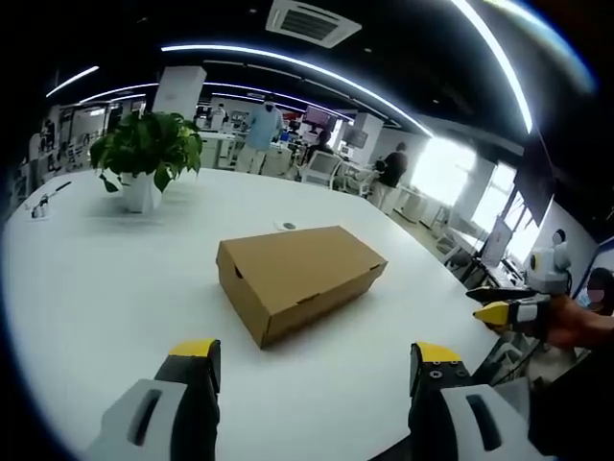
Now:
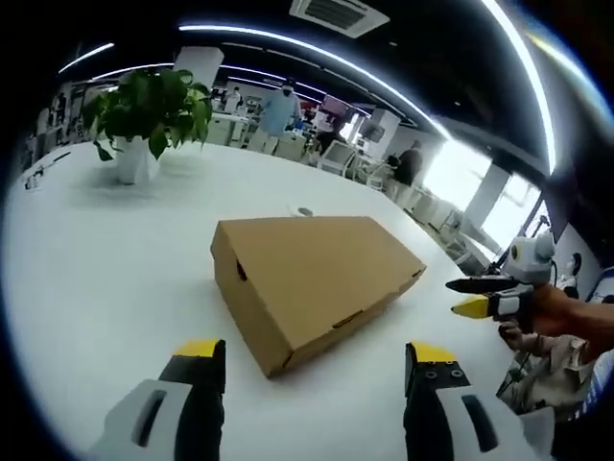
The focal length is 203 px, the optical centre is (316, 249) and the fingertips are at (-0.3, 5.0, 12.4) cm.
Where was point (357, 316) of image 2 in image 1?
[317, 298]
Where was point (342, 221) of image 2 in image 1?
[315, 232]
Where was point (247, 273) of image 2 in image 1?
[242, 273]
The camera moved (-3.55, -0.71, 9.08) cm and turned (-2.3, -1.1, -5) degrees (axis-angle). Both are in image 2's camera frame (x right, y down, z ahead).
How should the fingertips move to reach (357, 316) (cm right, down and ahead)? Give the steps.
Same point in image 1: (317, 298)
Lens distortion: small
Without the rotation = (317, 298) rotated by (2.3, 1.1, 5) degrees = (317, 290)
Shift in x = 317 - 357 = -40 px
Pixels from centre = 317 - 316 = 1 px
Depth = (focal length · move right - pixels from centre · move ahead) / shift = (203 · (-3.55) - 1 · 9.08) / (-40) = (-720.65 - 9.08) / (-40) = -729.73 / (-40) = 18.2 cm
Right of the camera ≈ 3.9 cm
Down from the camera ≈ 6.3 cm
Offset = (right, down, depth) - fingertips = (3.9, 6.3, 18.2) - (-0.3, 5.0, 12.4) = (4.2, 1.3, 5.8) cm
Is that point where the fingertips would close? no
